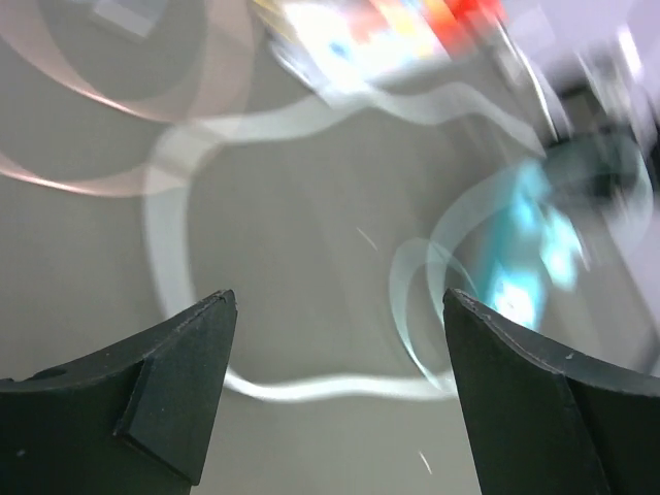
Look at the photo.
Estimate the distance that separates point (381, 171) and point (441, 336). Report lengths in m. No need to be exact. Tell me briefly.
About 0.17 m.
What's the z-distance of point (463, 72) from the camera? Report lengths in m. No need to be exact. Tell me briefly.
It's 0.56 m away.
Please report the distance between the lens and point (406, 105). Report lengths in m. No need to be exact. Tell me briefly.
Maybe 0.46 m.
